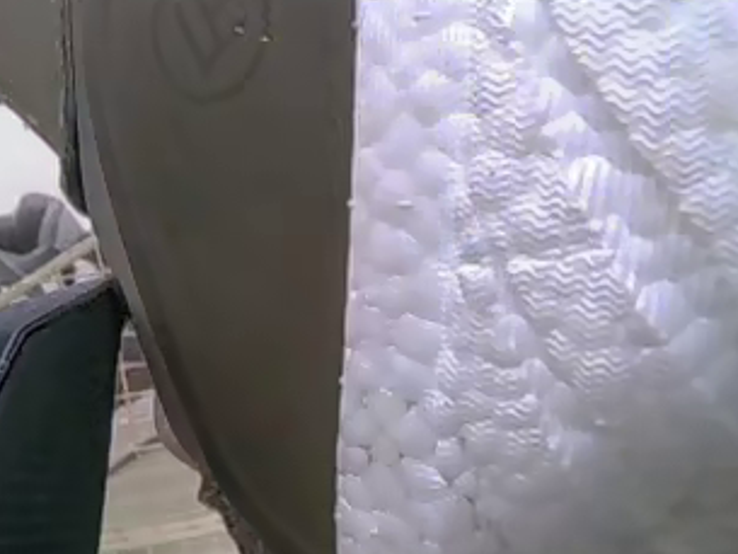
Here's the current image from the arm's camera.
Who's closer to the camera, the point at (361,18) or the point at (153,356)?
the point at (361,18)
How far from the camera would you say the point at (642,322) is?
6.2 cm
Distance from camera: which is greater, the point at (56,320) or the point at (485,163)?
the point at (56,320)
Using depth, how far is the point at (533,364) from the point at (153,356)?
4.6 cm
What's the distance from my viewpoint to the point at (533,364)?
6.4 cm
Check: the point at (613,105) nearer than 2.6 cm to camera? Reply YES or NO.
NO
